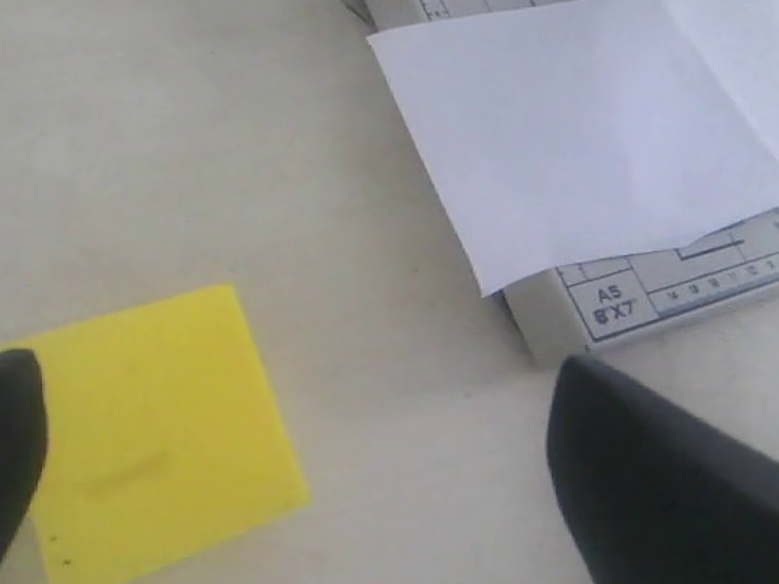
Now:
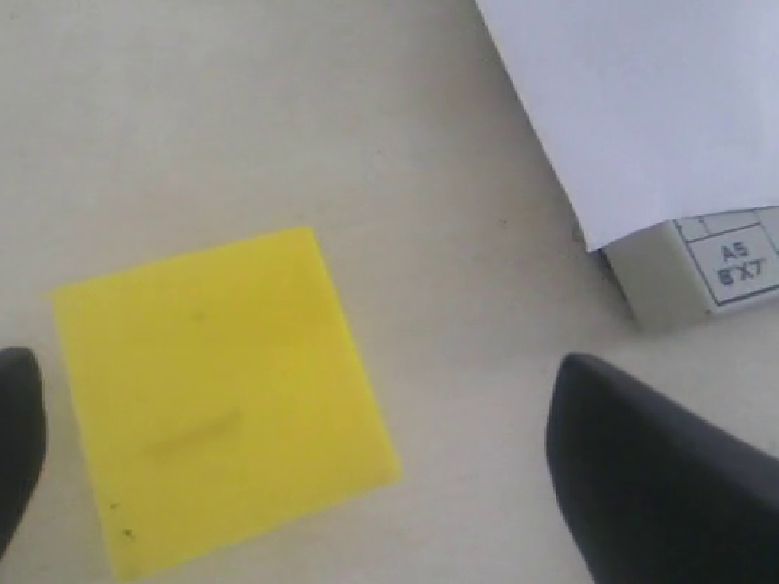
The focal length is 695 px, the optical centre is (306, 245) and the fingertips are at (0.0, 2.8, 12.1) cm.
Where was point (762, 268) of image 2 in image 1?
[633, 308]
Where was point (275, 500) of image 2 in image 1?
[195, 527]
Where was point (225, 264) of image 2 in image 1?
[153, 321]
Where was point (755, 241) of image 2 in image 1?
[627, 284]
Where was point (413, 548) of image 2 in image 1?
[322, 568]
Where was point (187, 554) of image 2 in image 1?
[119, 578]
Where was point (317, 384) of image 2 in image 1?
[234, 425]
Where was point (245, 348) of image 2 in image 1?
[172, 395]
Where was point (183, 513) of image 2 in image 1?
[115, 543]
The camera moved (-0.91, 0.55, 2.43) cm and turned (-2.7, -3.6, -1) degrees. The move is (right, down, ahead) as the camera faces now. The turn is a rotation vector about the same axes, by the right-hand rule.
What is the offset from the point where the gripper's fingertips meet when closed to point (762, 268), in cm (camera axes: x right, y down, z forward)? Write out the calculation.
Same point in image 1: (633, 308)
Lens distortion: small
Corrected for the turn = (633, 308) rotated by (2.7, 3.6, 1) degrees = (686, 283)
Disparity in x = 686 − 762 = -76 px
Pixels from centre = 686 − 306 = 380 px
Depth = (focal length × move right − pixels from centre × move ahead) / disparity = (695 × (-0.91) − 380 × 2.43) / (-76) = (-632.45 − 923.4) / (-76) = -1555.85 / (-76) = 20.5 cm
Right of the camera ≈ 13.2 cm
Down from the camera ≈ 0.7 cm
From the fingertips = (right, down, depth) − fingertips = (13.2, 0.7, 20.5) − (0.0, 2.8, 12.1) = (13.2, -2.1, 8.4) cm
Between the fingers? no
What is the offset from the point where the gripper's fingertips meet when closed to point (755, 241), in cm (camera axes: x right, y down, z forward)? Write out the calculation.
Same point in image 1: (627, 284)
Lens distortion: small
Corrected for the turn = (627, 284) rotated by (2.7, 3.6, 1) degrees = (681, 258)
Disparity in x = 681 − 755 = -74 px
Pixels from centre = 681 − 306 = 375 px
Depth = (focal length × move right − pixels from centre × move ahead) / disparity = (695 × (-0.91) − 375 × 2.43) / (-74) = (-632.45 − 911.25) / (-74) = -1543.7 / (-74) = 20.9 cm
Right of the camera ≈ 13.3 cm
Down from the camera ≈ -0.1 cm
From the fingertips = (right, down, depth) − fingertips = (13.3, -0.1, 20.9) − (0.0, 2.8, 12.1) = (13.3, -2.9, 8.8) cm
Between the fingers? no
